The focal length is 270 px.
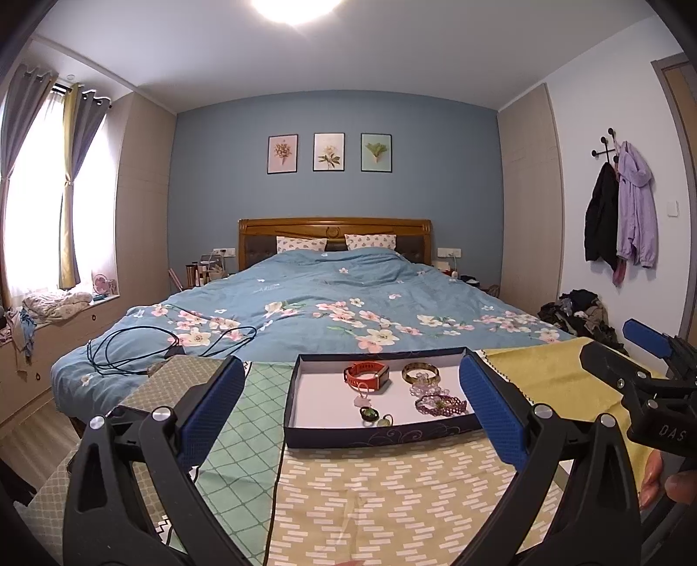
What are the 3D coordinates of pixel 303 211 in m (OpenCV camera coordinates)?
(-0.450, -0.650, 2.456)

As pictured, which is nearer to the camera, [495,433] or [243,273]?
[495,433]

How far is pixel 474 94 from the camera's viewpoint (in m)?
2.056

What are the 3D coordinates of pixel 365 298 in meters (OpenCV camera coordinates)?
(0.061, 0.077, 1.186)

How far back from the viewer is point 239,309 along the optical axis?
1.070 metres

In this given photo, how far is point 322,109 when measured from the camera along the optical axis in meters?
2.286

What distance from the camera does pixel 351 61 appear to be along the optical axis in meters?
1.713

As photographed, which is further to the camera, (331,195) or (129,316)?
(331,195)

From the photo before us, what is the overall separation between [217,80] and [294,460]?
282.8cm

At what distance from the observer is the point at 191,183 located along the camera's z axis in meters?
2.367

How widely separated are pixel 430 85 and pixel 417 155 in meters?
0.772

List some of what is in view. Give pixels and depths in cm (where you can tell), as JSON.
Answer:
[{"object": "black cable", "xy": [144, 348]}, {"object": "gold bangle", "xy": [419, 371]}, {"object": "dark blue tray", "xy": [375, 436], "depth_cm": 25.4}, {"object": "purple bracelet", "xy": [440, 405]}, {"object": "orange watch", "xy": [367, 375]}]

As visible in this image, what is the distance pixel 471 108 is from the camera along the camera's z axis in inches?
90.28

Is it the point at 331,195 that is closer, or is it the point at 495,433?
the point at 495,433

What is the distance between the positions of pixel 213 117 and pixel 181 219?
46.72 inches

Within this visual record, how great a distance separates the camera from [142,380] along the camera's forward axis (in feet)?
1.571

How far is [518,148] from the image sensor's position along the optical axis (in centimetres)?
206.8

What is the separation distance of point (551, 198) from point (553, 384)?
82.86 inches
